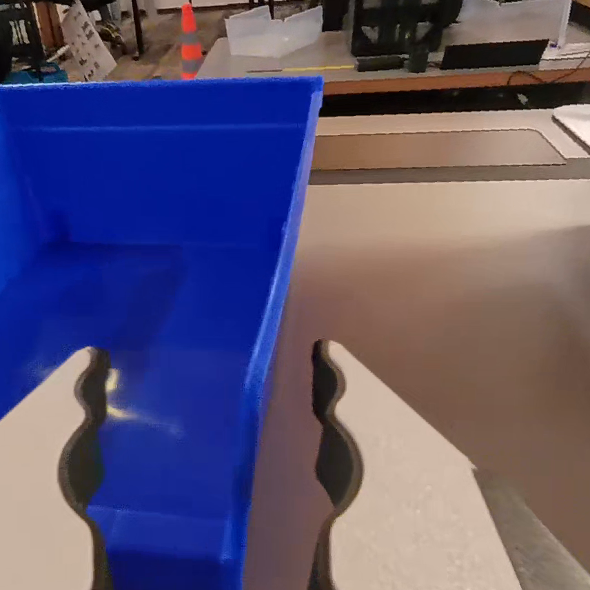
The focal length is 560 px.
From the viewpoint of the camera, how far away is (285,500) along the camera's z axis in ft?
0.702

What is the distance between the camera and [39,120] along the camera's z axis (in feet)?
1.212

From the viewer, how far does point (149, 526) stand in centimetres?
14.1

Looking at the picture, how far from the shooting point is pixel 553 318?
33.3cm

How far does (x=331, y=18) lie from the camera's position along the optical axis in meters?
2.266

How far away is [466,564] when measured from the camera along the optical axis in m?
0.074

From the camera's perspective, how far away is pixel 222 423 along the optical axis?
251mm
